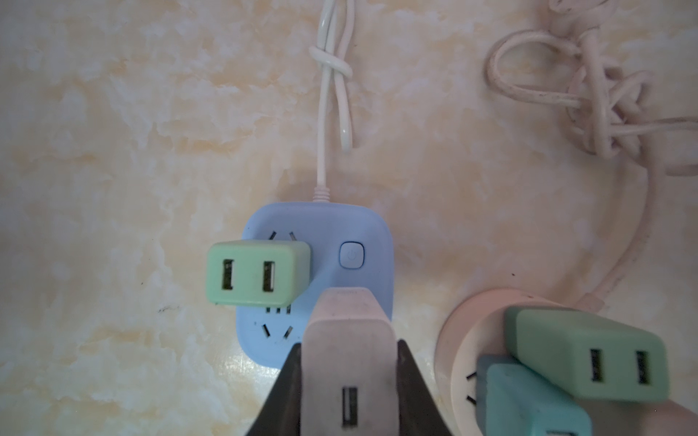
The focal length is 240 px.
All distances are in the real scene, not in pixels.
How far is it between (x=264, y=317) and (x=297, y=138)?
0.121 m

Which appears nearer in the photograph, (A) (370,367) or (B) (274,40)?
(A) (370,367)

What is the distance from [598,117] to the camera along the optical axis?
14.6 cm

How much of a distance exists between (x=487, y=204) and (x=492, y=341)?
86 millimetres

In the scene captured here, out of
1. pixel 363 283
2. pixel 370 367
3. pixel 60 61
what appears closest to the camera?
pixel 370 367

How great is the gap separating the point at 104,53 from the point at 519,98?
0.321 metres

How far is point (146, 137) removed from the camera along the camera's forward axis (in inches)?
7.59

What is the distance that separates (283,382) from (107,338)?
201mm

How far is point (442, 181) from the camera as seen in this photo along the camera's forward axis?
18.0 centimetres

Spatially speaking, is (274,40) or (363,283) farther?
(274,40)

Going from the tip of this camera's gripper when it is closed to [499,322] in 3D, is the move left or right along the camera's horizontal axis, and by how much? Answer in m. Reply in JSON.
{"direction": "right", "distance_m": 0.092}

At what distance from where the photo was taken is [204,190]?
188 mm

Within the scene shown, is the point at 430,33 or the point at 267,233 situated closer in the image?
the point at 267,233

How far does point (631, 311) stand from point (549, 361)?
0.399 ft

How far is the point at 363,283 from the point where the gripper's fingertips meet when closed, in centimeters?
5.7

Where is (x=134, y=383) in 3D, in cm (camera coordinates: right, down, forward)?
(-15.9, 11.5, 18.2)

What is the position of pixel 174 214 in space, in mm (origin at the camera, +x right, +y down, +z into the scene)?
(-133, -3, 188)

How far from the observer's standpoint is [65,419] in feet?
0.600

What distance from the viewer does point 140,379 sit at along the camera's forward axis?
0.182 m

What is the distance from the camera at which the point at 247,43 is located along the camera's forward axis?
0.634 feet

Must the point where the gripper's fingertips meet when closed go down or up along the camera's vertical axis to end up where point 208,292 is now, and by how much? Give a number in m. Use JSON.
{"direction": "up", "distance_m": 0.020}

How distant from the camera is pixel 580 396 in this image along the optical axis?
0.328 ft

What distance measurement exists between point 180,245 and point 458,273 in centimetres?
20.9

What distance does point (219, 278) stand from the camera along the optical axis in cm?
10.7

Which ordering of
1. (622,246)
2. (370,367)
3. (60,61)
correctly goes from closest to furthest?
(370,367), (622,246), (60,61)

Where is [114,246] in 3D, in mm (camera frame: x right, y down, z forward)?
(-180, 20, 189)

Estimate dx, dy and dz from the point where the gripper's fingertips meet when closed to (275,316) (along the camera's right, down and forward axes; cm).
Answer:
(-4.3, 0.6, 5.6)
